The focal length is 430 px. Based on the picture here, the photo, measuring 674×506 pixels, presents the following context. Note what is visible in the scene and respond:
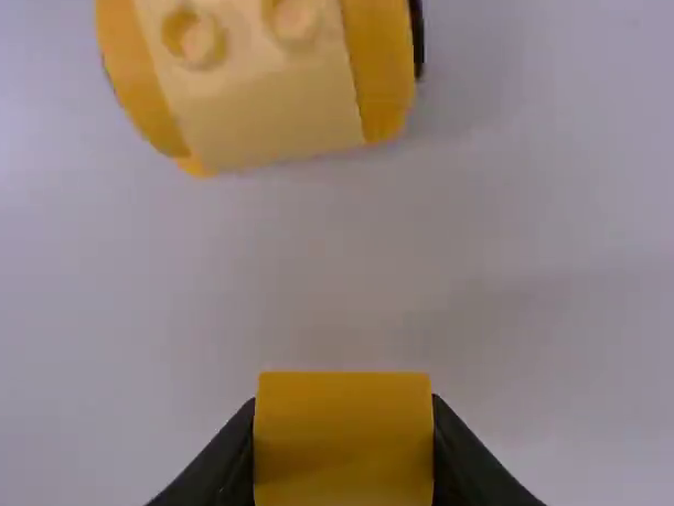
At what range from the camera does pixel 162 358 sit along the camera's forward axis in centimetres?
13.9

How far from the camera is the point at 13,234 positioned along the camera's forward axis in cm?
12.6

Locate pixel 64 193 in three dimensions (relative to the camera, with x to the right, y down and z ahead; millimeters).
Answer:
(-76, -17, 122)

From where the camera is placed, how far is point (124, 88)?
0.253 ft

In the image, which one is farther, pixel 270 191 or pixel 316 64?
pixel 270 191

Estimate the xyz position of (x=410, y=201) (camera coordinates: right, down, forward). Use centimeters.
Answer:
(2.0, -1.4, 11.8)

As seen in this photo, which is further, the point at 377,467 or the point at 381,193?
the point at 381,193

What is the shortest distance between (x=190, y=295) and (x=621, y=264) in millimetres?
127

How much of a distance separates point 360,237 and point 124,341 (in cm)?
8.2

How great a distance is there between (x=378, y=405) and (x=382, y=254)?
0.177 feet

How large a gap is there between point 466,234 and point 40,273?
0.126m

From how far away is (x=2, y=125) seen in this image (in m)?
0.116

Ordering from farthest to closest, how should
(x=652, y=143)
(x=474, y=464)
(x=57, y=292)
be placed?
(x=57, y=292), (x=652, y=143), (x=474, y=464)

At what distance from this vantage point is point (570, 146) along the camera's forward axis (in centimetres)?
11.2

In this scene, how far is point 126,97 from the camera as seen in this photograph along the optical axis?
7.8cm

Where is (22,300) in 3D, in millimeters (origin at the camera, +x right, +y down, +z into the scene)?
(-97, 15, 134)

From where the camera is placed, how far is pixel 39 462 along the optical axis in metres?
0.156

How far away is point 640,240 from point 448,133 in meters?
0.063

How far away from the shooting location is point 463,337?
132mm

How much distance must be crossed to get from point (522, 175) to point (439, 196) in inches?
0.88

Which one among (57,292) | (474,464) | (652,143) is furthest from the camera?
(57,292)

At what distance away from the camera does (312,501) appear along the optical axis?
0.247 ft
